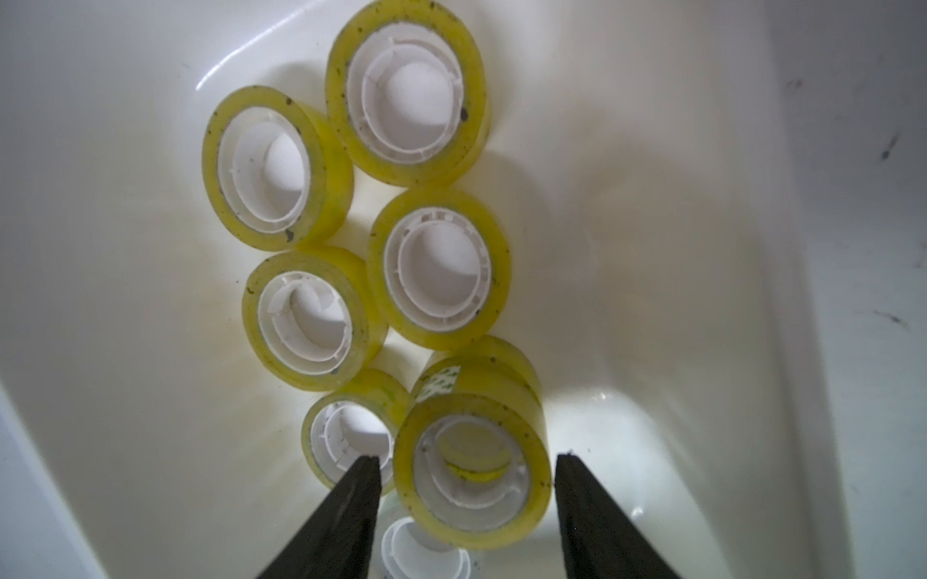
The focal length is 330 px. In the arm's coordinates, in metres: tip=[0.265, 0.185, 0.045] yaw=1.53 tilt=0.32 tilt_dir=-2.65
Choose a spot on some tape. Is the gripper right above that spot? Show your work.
Tape: pixel (278, 172)
Where the gripper would land: (464, 472)
Offset right in the picture: about -0.072 m
Offset up in the picture: about 0.083 m
Picture right, in the arm's axes = (cos(yaw), sin(yaw)) = (cos(1.53), sin(1.53)) = (0.041, 0.999)
Picture up, in the arm's axes = (-sin(yaw), cos(yaw)) = (-0.999, 0.041)
Move = offset right * picture right + offset up * picture up = -0.072 * (0.041, 0.999) + 0.083 * (-0.999, 0.041) = (-0.086, -0.069) m
Goal = tip + move = (0.265, 0.185) + (-0.086, -0.069) = (0.179, 0.116) m
Distance to move = sqrt((-0.086)^2 + (-0.069)^2) = 0.110 m
Lined up (within 0.02 m)? 0.110 >= 0.02, so no
